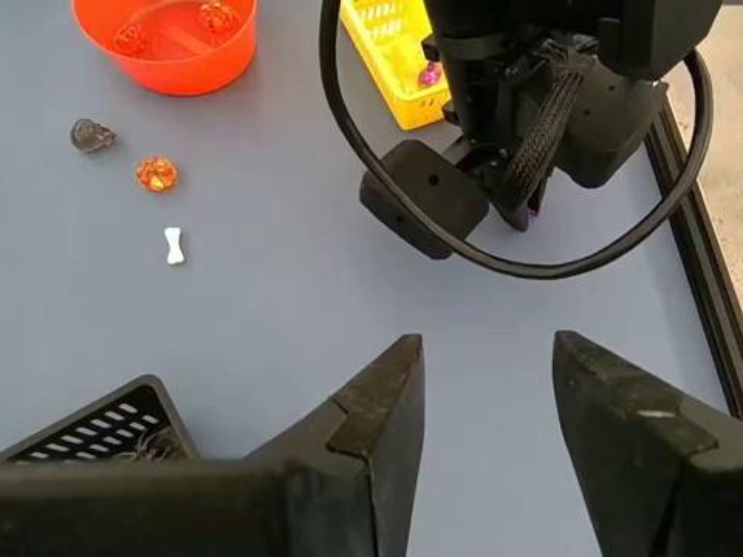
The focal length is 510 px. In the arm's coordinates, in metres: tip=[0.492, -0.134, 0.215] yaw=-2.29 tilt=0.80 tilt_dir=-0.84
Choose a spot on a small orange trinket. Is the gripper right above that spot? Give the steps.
Small orange trinket: pixel (155, 169)
Spot straight below the gripper: (411, 456)
Offset right in the image ≈ -0.176 m
Offset up in the image ≈ 0.177 m
Image right, in the arm's axes = (cos(yaw), sin(yaw)) = (cos(-2.29), sin(-2.29)) = (-0.659, -0.752)
Image up, in the arm's axes = (-sin(yaw), cos(yaw)) = (0.752, -0.659)
Move = offset right * image right + offset up * image up = -0.176 * (-0.659, -0.752) + 0.177 * (0.752, -0.659) = (0.249, 0.016) m
Goal = tip + move = (0.492, -0.134) + (0.249, 0.016) = (0.741, -0.118) m
Distance to move = sqrt(0.249^2 + 0.016^2) = 0.250 m
Lined up (within 0.02 m)? 0.250 >= 0.02, so no
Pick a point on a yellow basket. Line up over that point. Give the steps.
Yellow basket: pixel (386, 23)
Spot straight below the gripper: (411, 456)
Offset right in the image ≈ -0.029 m
Offset up in the image ≈ 0.322 m
Image right, in the arm's axes = (cos(yaw), sin(yaw)) = (cos(-2.29), sin(-2.29)) = (-0.659, -0.752)
Image up, in the arm's axes = (-sin(yaw), cos(yaw)) = (0.752, -0.659)
Move = offset right * image right + offset up * image up = -0.029 * (-0.659, -0.752) + 0.322 * (0.752, -0.659) = (0.261, -0.190) m
Goal = tip + move = (0.492, -0.134) + (0.261, -0.190) = (0.753, -0.324) m
Distance to move = sqrt(0.261^2 + (-0.190)^2) = 0.323 m
Lined up to begin with (within 0.02 m)? 0.323 >= 0.02, so no
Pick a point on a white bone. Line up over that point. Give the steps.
White bone: pixel (172, 232)
Spot straight below the gripper: (411, 456)
Offset right in the image ≈ -0.160 m
Offset up in the image ≈ 0.134 m
Image right, in the arm's axes = (cos(yaw), sin(yaw)) = (cos(-2.29), sin(-2.29)) = (-0.659, -0.752)
Image up, in the arm's axes = (-sin(yaw), cos(yaw)) = (0.752, -0.659)
Move = offset right * image right + offset up * image up = -0.160 * (-0.659, -0.752) + 0.134 * (0.752, -0.659) = (0.206, 0.032) m
Goal = tip + move = (0.492, -0.134) + (0.206, 0.032) = (0.698, -0.102) m
Distance to move = sqrt(0.206^2 + 0.032^2) = 0.208 m
Lined up to begin with (within 0.02 m)? 0.208 >= 0.02, so no
